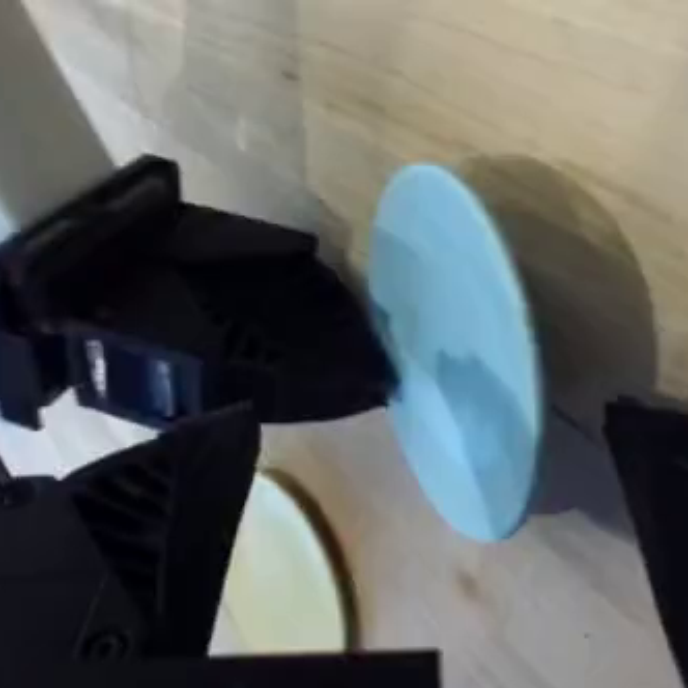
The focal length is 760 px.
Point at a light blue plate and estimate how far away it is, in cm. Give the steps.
Location: (444, 280)
Opposite edges: (425, 165), (493, 539)
Span in pixels = √((493 − 425)² + (539 − 165)²) = 380 px
Actual span ≈ 10.8 cm
Distance = focal length × actual span ÷ span in pixels = 760 × 10.8 ÷ 380 = 21.6 cm
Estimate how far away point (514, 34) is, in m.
0.22
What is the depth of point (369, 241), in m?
0.28
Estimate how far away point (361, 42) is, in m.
0.27
